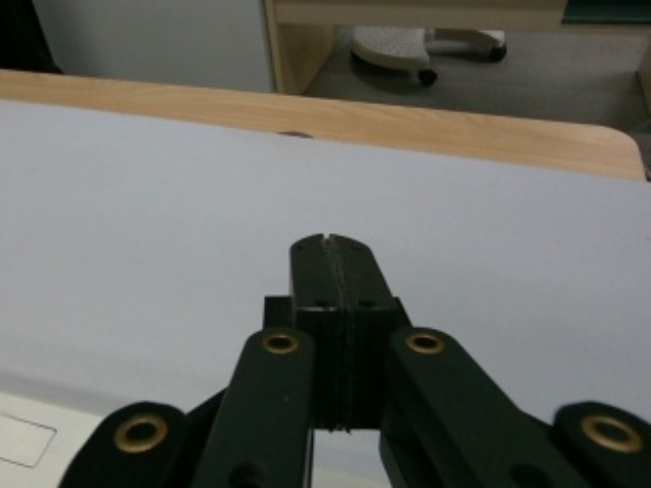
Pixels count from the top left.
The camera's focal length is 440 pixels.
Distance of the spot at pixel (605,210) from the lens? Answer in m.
approx. 0.257 m

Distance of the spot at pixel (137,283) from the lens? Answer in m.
approx. 0.233 m

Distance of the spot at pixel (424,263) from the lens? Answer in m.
approx. 0.235 m

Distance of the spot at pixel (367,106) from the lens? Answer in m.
approx. 0.391 m

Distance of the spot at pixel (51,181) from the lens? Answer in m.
approx. 0.305 m

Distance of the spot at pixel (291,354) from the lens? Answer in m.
approx. 0.070 m

